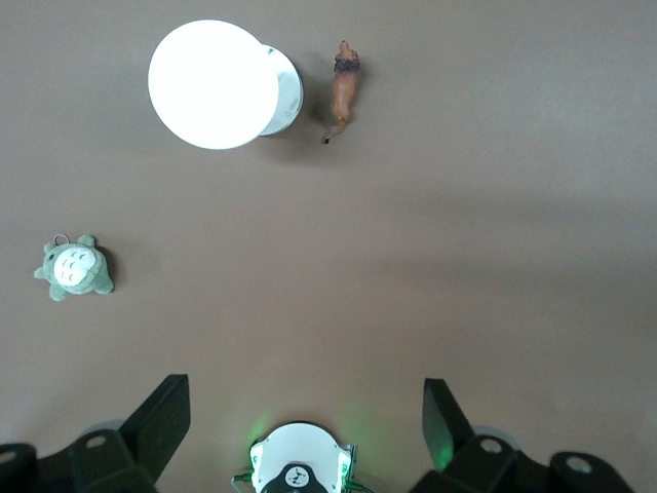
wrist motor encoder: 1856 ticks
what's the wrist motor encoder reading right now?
it's reading 1856 ticks.

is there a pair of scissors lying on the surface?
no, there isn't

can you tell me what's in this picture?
a bright round white lamp, a small brown animal figure and a grey-green plush keychain sit on a plain brownish surface, with black gripper fingers and a white device at the bottom edge.

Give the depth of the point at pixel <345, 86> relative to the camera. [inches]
It's about 20.3 in away.

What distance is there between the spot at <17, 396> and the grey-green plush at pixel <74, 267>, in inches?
I'd say 13.5 in.

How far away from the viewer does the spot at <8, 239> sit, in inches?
Maybe 25.3 in.

